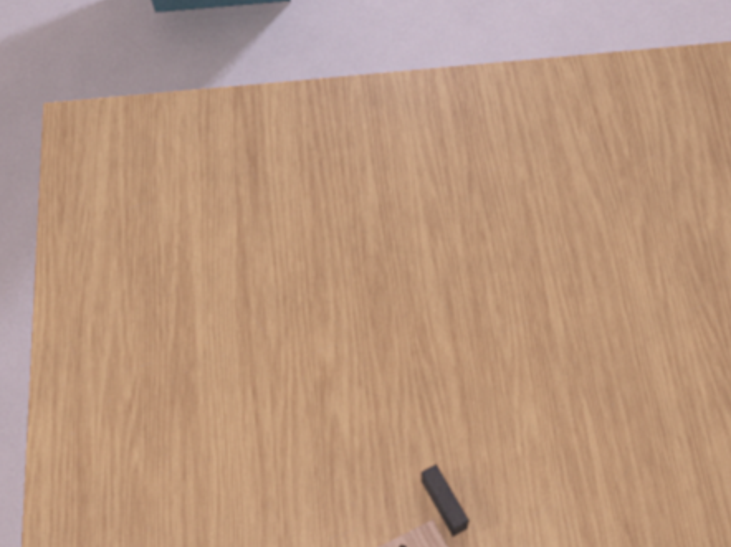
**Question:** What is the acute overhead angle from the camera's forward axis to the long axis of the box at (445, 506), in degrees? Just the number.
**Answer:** 23

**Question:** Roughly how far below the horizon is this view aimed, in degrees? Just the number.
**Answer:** 62

